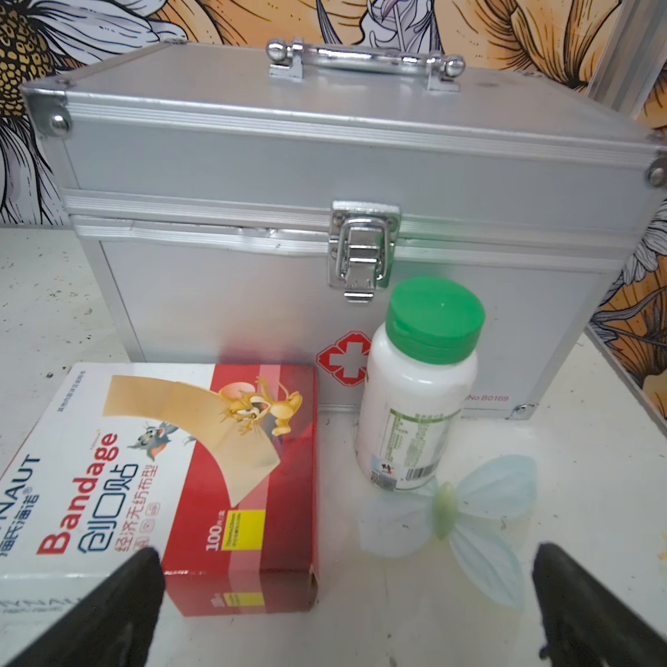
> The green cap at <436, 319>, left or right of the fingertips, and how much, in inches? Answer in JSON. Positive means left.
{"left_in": -1.4}
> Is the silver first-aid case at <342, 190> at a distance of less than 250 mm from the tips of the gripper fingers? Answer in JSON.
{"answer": true}
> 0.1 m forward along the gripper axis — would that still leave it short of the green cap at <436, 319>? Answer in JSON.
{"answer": false}
